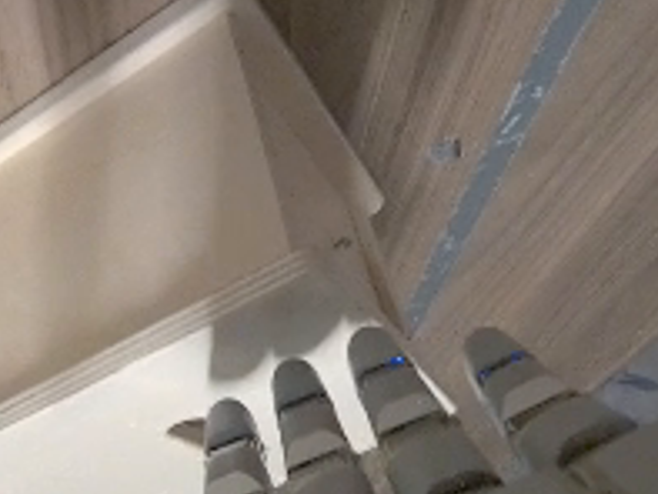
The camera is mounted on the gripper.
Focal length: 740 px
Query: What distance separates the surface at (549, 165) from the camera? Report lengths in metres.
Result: approximately 0.381 metres
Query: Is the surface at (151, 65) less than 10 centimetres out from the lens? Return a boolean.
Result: false
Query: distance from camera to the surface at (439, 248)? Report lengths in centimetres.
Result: approximately 41.3 centimetres
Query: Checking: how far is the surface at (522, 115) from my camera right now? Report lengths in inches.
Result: approximately 13.5 inches
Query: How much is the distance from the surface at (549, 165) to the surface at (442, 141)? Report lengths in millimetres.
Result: approximately 69 millimetres
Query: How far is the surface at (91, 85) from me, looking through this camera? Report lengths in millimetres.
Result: approximately 246 millimetres
